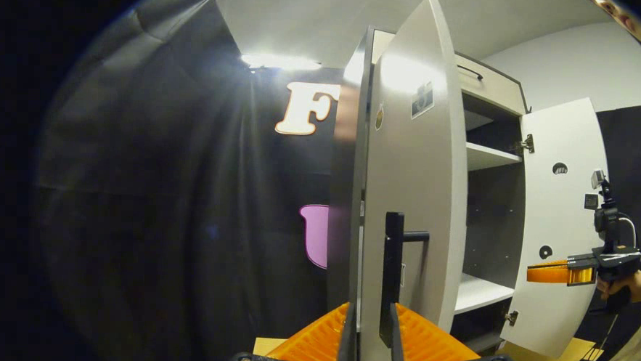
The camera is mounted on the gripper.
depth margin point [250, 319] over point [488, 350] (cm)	38.5
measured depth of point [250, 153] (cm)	81.7
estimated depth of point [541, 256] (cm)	30.5
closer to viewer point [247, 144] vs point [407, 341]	point [407, 341]
